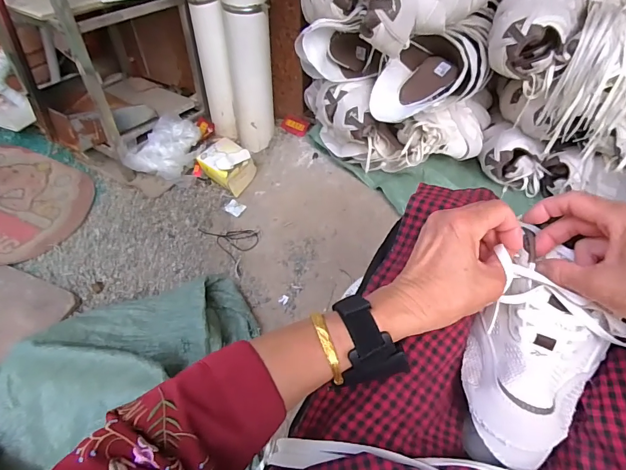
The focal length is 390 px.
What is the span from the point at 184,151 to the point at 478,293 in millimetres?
988

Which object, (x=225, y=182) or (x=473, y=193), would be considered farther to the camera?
(x=225, y=182)

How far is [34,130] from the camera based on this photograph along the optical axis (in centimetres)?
132.3

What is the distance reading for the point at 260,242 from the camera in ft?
3.270

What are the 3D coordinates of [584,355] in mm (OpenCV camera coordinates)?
(233, 103, 332)

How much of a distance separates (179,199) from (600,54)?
0.990m

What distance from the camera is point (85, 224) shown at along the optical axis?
1047 millimetres

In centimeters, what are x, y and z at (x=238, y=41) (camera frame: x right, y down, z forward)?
(-18.2, -47.3, 94.9)

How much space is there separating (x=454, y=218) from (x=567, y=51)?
0.646m

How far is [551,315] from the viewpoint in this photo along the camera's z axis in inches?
13.12

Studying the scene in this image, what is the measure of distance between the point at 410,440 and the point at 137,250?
0.851 m

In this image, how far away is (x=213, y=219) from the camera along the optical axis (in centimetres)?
105.7

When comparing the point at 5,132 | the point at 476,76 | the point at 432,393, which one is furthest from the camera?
the point at 5,132

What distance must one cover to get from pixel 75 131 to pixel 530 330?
114.4 centimetres

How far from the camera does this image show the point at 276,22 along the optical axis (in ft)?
3.270

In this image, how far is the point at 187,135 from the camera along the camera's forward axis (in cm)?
109.9

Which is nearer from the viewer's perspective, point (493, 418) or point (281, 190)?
point (493, 418)

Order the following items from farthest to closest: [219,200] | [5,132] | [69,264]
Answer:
[5,132], [219,200], [69,264]

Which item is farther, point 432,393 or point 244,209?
point 244,209

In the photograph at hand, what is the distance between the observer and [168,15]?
116.4cm

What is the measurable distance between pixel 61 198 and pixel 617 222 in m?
1.255

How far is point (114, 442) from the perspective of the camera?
0.749ft

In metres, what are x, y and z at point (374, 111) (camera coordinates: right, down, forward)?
(0.130, -0.258, 0.810)
